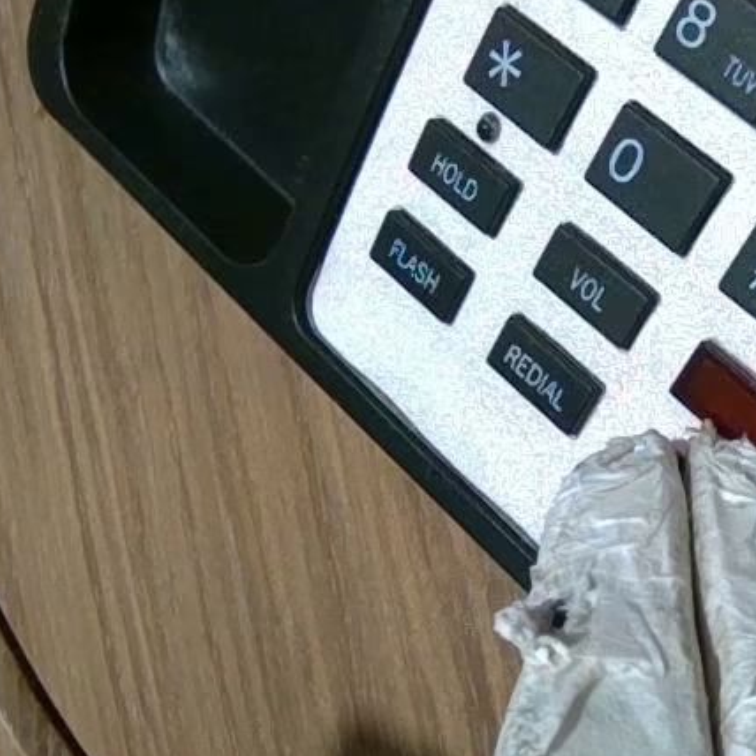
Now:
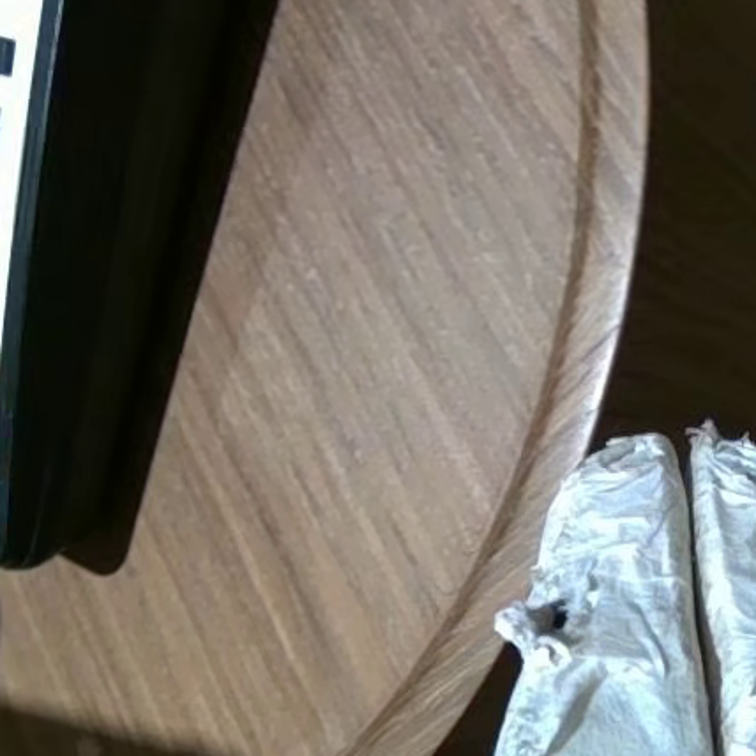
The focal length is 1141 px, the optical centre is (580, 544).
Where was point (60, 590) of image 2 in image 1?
hidden
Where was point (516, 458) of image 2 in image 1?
out of view
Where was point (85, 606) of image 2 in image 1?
hidden
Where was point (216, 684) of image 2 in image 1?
out of view
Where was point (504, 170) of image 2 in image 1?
out of view
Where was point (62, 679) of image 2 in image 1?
out of view
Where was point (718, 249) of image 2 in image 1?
out of view
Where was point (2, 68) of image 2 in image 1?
out of view
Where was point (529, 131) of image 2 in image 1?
out of view
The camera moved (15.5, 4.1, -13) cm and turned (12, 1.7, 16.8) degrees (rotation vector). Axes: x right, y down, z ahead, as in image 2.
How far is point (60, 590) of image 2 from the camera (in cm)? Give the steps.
In image 1: hidden, so can't triangulate
Depth by eye ≈ 29.5 cm
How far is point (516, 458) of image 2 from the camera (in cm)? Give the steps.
In image 1: out of view, so can't triangulate
Depth by eye ≈ 22.7 cm
